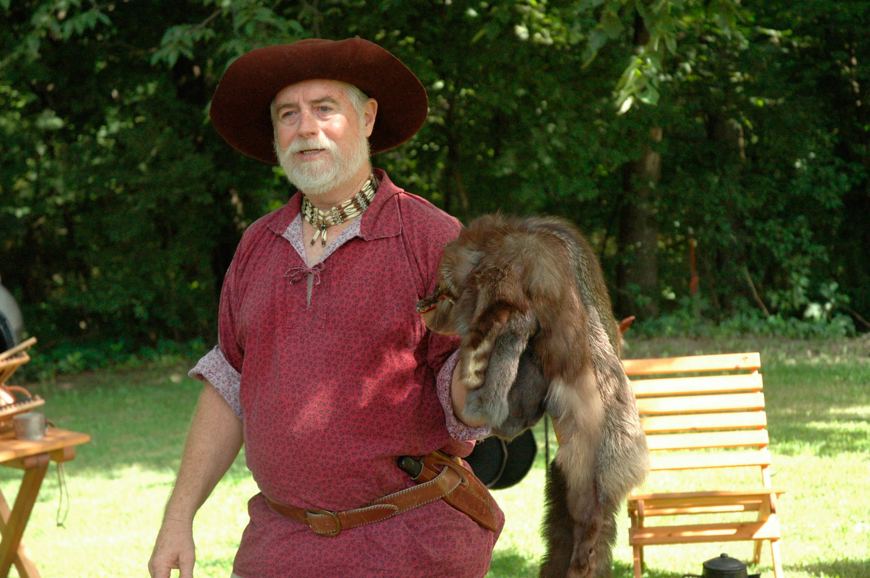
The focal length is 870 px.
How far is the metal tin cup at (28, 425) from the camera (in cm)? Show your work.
Opposite edges: (13, 425), (45, 425)
True size ≈ 13.3 cm
Size in pixels = 45 − 13 = 32 px
Depth = focal length × true size ÷ size in pixels = 870 × 13.3 ÷ 32 = 361.6 cm
